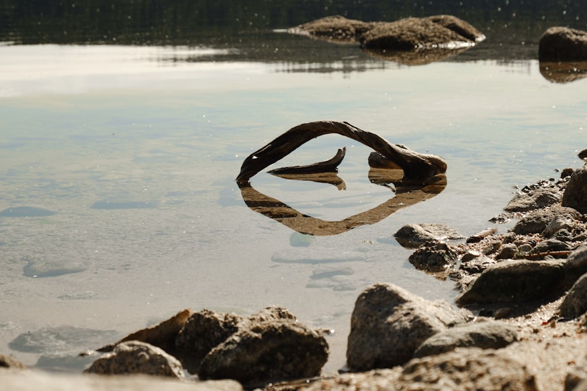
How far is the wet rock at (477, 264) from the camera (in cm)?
719.1
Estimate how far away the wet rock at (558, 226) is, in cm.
755.1
